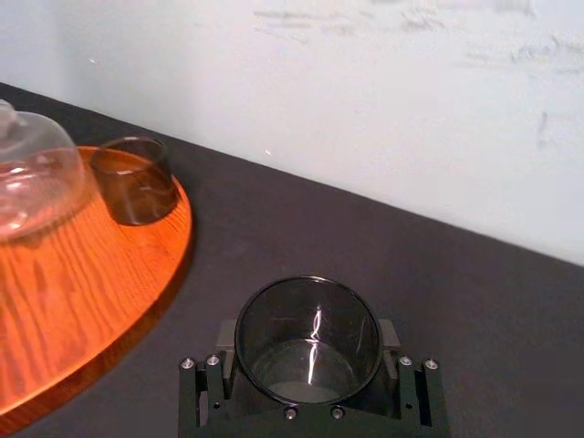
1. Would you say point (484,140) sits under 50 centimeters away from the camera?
Yes.
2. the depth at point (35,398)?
19.8 centimeters.
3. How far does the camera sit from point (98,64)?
50.5 centimeters.
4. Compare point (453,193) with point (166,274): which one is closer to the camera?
Point (166,274).
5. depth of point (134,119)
53.0 centimeters.
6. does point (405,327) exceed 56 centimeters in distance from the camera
No.
